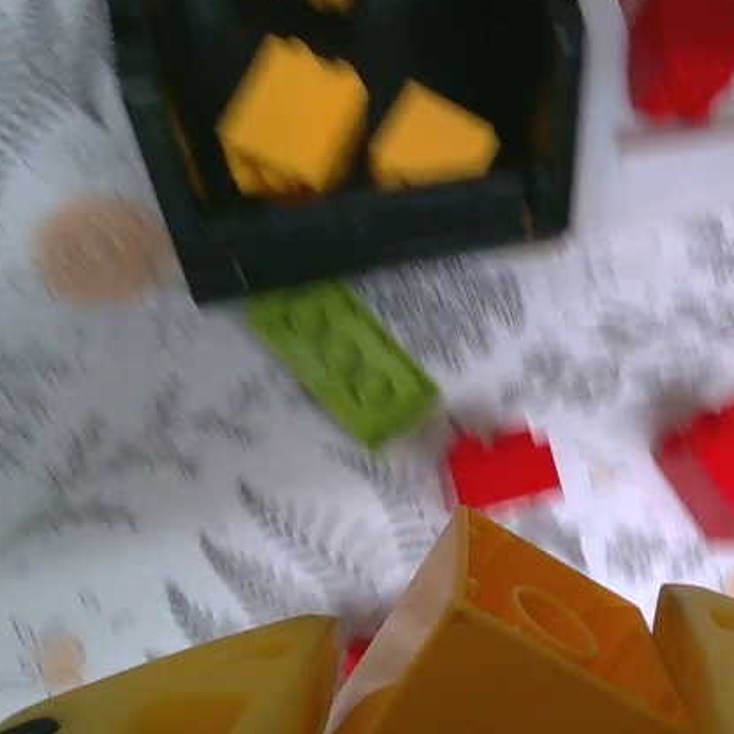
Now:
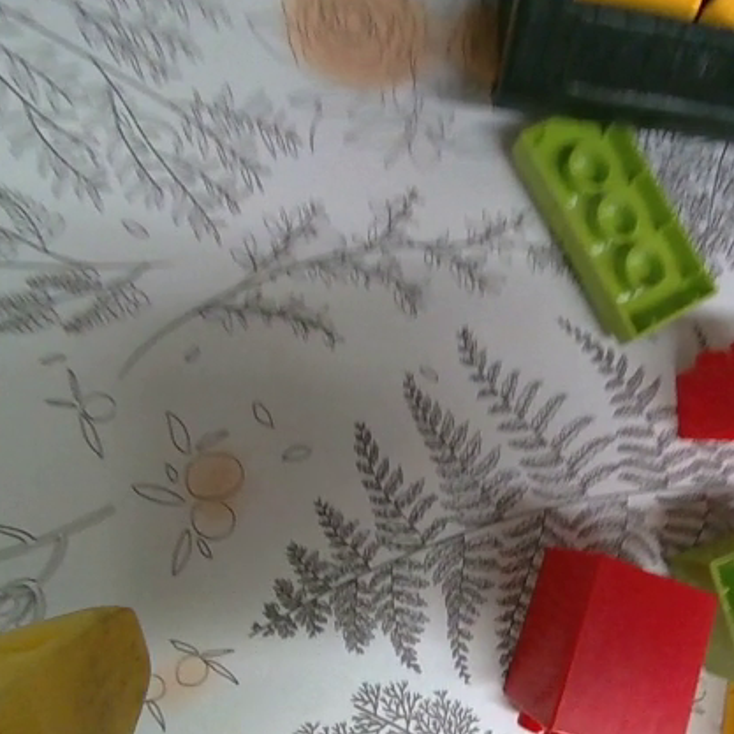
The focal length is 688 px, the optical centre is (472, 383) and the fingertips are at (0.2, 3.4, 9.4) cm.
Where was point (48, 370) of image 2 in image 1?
out of view
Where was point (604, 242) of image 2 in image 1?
[339, 378]
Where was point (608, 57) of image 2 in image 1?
[275, 251]
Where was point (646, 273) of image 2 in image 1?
[383, 391]
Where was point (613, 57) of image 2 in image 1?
[280, 249]
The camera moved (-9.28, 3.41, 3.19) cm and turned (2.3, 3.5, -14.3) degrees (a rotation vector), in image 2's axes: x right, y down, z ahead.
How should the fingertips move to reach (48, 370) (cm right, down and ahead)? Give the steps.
Match in image 1: out of view, so can't triangulate
Estimated depth ≈ 15.5 cm
Right of the camera = (x − centre x) × depth ÷ focal length = (48 − 472) × 15.5 ÷ 688 = -9.6 cm
Down from the camera = (y − centre y) × depth ÷ focal length = (370 − 383) × 15.5 ÷ 688 = -0.3 cm
Offset = (right, down, depth) − fingertips = (-9.6, -0.3, 15.5) − (0.2, 3.4, 9.4) = (-9.8, -3.7, 6.1) cm
Between the fingers? no
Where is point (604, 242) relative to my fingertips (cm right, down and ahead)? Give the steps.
Match in image 1: (339, 378)
Lens distortion: small
With the camera's turn undone = (339, 378) rotated by (-2.3, -3.5, 14.3) degrees = (297, 367)
Shift in x = 297 − 604 = -307 px
Pixels from centre = 297 − 472 = -175 px
Depth = (focal length × move right − pixels from centre × move ahead) ÷ shift = (688 × (-9.28) − (-175) × 3.19) ÷ (-307) = (-6384.64 − (-558.25)) ÷ (-307) = -5826.39 ÷ (-307) = 19.0 cm
Right of the camera = (x − centre x) × depth ÷ focal length = (604 − 472) × 19.0 ÷ 688 = 3.6 cm
Down from the camera = (y − centre y) × depth ÷ focal length = (242 − 383) × 19.0 ÷ 688 = -3.9 cm
Offset = (right, down, depth) − fingertips = (3.6, -3.9, 19.0) − (0.2, 3.4, 9.4) = (3.4, -7.3, 9.6) cm
Between the fingers? no
